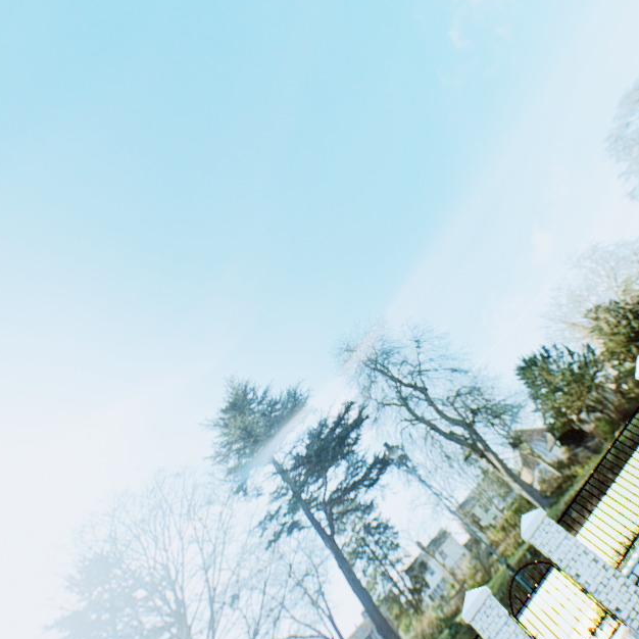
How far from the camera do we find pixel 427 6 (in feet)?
165

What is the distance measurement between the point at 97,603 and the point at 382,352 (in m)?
62.0

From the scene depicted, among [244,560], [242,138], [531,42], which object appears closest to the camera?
[531,42]

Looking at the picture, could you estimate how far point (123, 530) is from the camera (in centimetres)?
5613

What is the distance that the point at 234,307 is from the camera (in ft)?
228

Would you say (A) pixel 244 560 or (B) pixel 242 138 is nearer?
(A) pixel 244 560

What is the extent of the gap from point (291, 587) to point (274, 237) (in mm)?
64034

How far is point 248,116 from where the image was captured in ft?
200

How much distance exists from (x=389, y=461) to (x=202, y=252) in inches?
2194

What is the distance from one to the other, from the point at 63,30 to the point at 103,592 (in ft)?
285

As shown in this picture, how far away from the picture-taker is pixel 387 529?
58074mm

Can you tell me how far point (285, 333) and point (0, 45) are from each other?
62.4m

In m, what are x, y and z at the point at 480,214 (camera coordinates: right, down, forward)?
(29.31, -19.12, 59.43)

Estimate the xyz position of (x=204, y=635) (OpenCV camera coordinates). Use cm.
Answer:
(-1791, 4923, 5128)

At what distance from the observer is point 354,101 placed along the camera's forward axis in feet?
195

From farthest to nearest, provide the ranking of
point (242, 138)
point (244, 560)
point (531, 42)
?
point (242, 138) > point (244, 560) > point (531, 42)

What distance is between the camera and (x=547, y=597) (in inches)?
897

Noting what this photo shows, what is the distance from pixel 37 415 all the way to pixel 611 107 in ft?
335

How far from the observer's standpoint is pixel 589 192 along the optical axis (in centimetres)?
5099

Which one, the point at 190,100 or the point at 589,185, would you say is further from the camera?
the point at 190,100

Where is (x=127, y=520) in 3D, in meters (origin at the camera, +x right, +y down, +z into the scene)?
(-33.38, 34.75, 56.90)

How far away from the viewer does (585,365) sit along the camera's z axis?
52619 mm

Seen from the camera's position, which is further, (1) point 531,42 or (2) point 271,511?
(2) point 271,511
